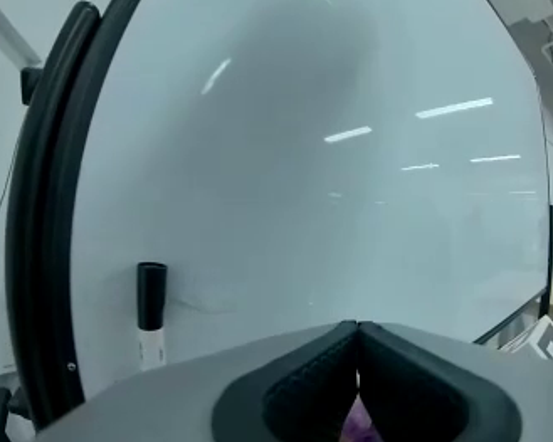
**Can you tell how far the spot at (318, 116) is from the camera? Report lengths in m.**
About 0.204 m.

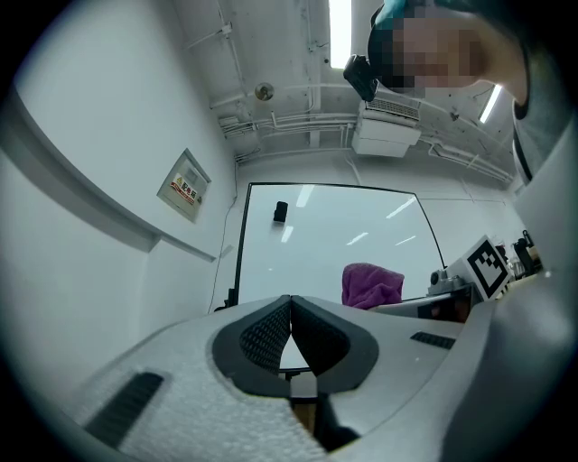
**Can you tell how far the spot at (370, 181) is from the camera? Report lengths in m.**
About 1.669 m.

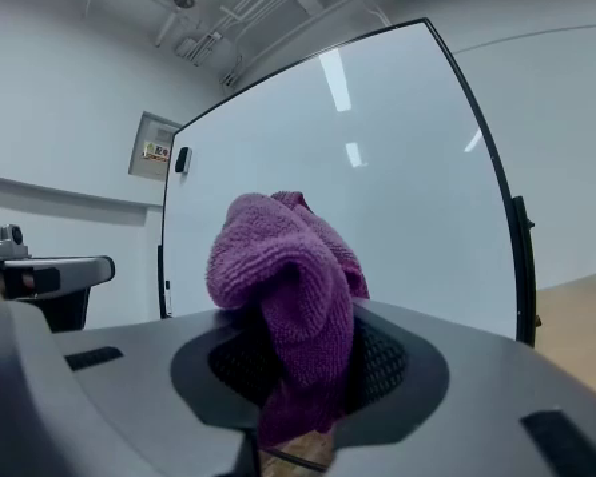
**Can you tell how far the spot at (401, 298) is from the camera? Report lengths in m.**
About 0.381 m.

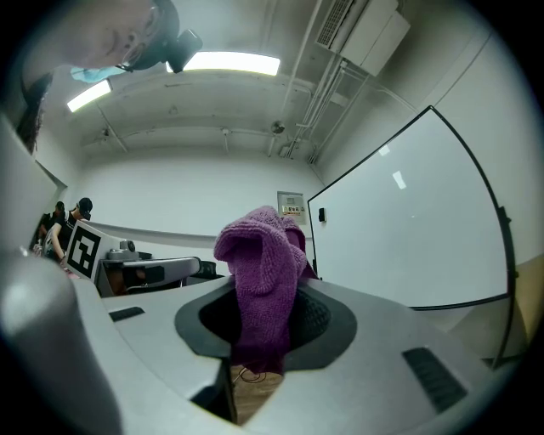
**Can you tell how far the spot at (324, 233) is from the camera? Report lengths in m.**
About 0.995 m.

